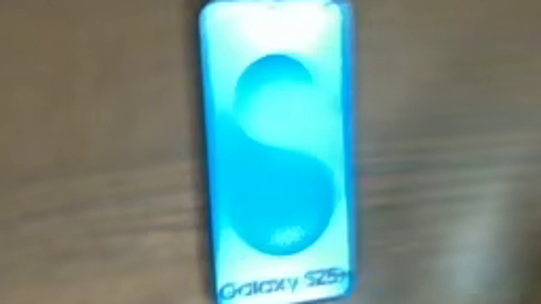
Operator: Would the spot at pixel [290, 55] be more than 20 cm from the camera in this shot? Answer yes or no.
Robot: yes
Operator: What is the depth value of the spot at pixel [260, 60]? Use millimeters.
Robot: Around 335 mm.
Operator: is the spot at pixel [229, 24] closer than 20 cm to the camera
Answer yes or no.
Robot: no
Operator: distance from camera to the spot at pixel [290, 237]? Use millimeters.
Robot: 352 mm from the camera.
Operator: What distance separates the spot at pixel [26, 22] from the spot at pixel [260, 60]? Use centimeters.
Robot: I'd say 10.9 cm.
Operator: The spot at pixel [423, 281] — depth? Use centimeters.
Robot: Depth: 38.8 cm.
